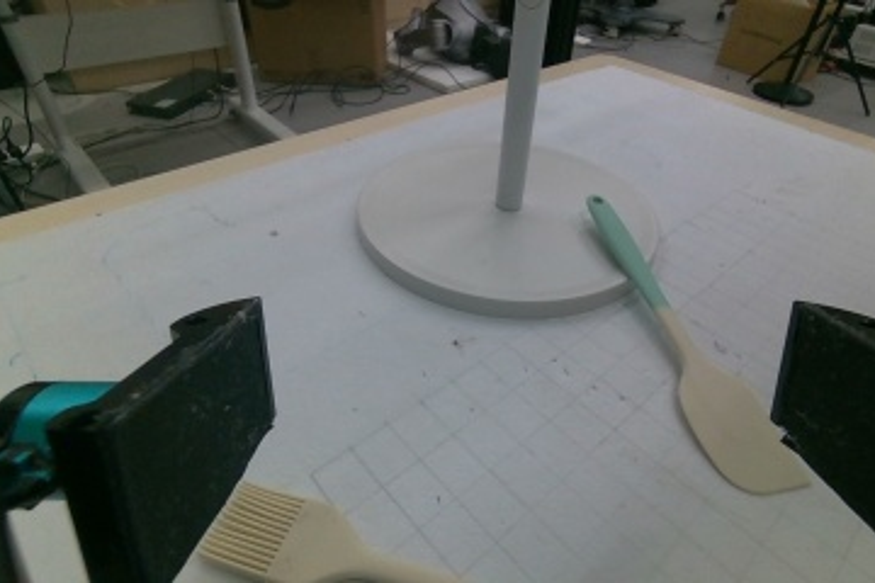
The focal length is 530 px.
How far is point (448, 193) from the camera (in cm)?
37.9
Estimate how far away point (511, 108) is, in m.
0.321
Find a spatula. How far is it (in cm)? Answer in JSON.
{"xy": [757, 465], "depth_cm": 23.3}
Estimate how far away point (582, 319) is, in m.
0.301
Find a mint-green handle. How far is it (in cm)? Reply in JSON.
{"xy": [618, 236], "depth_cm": 32.8}
